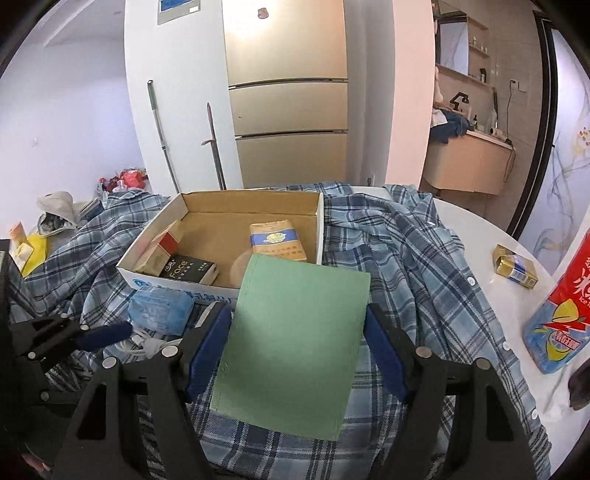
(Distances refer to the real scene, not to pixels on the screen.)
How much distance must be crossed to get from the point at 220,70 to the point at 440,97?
131.5cm

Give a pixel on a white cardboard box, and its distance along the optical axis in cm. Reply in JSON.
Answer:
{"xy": [320, 229], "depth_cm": 25.3}

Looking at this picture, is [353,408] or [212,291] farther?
[212,291]

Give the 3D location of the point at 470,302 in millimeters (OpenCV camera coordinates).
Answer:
(173, 54, 167)

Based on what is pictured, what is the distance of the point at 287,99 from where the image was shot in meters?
0.827

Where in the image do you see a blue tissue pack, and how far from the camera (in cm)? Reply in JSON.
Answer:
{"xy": [160, 310], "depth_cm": 18.7}

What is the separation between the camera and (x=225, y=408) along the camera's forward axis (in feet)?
0.303

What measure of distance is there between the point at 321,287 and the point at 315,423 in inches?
2.87

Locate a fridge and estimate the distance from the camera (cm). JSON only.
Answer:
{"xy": [288, 92], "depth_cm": 80.8}

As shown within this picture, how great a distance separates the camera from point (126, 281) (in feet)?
0.813

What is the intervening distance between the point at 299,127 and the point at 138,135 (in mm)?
1313

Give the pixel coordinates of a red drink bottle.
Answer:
[564,299]

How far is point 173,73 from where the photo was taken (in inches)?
40.63

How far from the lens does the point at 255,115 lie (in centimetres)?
87.1

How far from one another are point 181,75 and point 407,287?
5.553 ft

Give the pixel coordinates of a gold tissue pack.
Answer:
(514,266)

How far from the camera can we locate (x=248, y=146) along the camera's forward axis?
3.152ft

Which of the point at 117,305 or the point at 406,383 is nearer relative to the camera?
the point at 406,383

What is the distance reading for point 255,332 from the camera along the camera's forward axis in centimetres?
11.0

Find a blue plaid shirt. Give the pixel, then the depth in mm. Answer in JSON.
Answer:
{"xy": [406, 259], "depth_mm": 250}

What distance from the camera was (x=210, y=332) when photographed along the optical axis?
88mm

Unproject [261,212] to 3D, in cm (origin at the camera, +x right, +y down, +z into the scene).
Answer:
(-5.1, -5.3, 35.1)

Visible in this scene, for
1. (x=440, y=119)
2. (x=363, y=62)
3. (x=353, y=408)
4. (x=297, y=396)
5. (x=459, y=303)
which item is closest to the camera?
(x=297, y=396)
